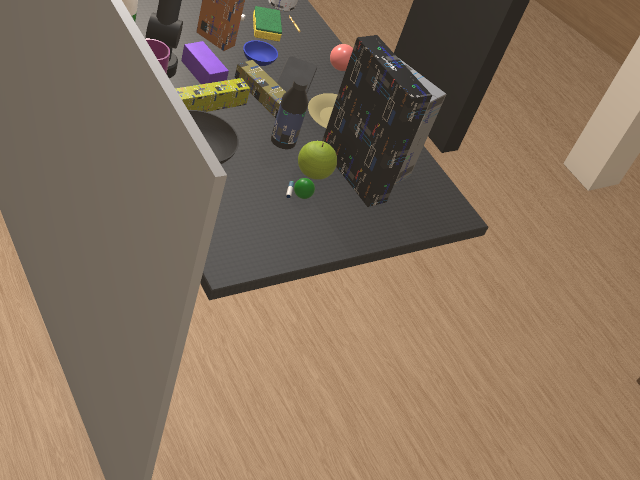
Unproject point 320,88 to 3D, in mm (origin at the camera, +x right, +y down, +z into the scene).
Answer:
(1, -359, 2116)

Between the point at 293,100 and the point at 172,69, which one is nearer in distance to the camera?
the point at 293,100

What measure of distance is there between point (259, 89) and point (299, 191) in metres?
0.32

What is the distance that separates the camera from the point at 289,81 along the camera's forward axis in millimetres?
2089

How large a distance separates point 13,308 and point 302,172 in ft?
3.86

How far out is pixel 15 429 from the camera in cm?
234.2

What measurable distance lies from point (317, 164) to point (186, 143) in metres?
0.45

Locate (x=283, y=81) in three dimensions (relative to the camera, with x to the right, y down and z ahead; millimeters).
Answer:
(-85, -369, 2083)

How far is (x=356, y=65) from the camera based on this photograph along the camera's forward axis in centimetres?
178.9

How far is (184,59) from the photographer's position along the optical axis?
203.5 cm

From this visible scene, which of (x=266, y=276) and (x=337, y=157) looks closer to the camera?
(x=266, y=276)

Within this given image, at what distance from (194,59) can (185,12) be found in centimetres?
25.0

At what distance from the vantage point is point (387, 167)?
5.889 ft

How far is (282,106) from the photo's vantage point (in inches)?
73.37

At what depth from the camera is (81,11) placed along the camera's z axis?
69.72 inches

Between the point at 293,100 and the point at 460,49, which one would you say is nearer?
the point at 293,100

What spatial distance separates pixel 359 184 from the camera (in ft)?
6.14
